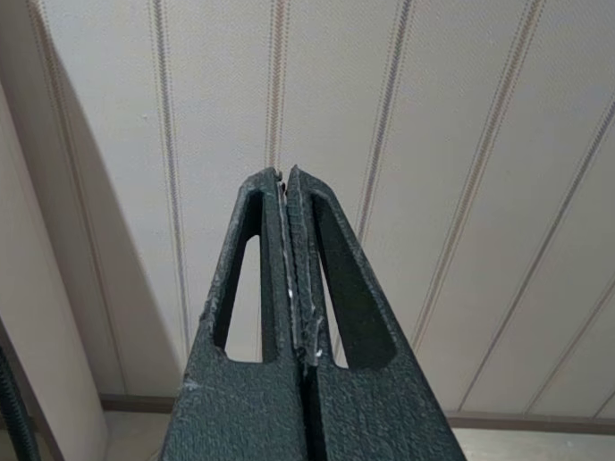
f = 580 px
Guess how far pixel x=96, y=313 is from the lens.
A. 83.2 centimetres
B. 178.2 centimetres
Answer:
A. 83.2 centimetres
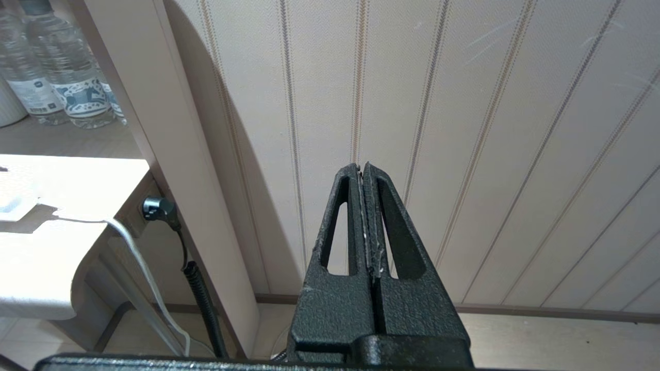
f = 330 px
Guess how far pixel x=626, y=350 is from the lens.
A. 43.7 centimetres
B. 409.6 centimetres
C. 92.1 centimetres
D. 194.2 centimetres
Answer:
C. 92.1 centimetres
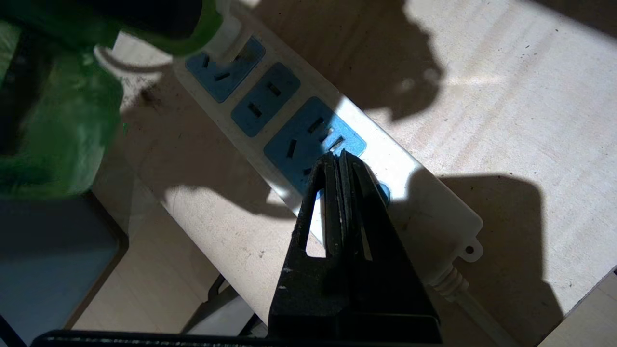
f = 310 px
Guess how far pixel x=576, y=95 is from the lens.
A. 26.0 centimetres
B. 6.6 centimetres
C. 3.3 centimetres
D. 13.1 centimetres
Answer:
D. 13.1 centimetres
